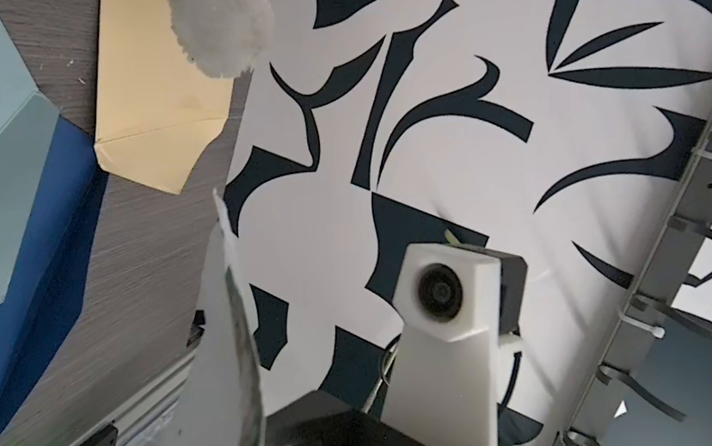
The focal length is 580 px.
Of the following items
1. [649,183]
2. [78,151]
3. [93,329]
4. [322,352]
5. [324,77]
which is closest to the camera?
[78,151]

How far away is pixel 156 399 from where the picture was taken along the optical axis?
0.678 metres

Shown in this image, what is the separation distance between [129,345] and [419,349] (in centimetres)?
42.3

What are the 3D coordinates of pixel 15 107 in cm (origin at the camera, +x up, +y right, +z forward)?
(6.5, -20.2, 30.8)

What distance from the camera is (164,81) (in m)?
0.451

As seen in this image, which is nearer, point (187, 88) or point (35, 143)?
point (35, 143)

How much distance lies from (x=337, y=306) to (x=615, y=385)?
294mm

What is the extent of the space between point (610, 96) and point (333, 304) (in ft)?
1.175

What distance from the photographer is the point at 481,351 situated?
228 millimetres

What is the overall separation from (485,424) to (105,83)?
0.314 meters

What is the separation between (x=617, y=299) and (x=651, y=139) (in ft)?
0.496

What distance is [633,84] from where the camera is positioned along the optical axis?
2.051 ft

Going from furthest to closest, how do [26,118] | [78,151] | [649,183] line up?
[649,183], [78,151], [26,118]

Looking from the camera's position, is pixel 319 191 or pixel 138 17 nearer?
pixel 138 17

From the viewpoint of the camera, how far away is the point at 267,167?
72.3 centimetres

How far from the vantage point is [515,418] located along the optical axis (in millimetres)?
702

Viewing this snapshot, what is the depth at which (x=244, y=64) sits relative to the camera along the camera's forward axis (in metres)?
0.349

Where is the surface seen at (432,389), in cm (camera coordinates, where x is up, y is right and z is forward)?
(-6.0, 2.7, 23.4)

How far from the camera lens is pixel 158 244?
55.4 cm

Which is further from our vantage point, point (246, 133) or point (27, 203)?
point (246, 133)

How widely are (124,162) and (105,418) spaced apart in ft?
0.951

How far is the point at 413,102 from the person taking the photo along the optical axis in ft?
2.206

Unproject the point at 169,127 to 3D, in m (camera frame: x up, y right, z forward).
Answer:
(0.078, -0.162, 0.479)
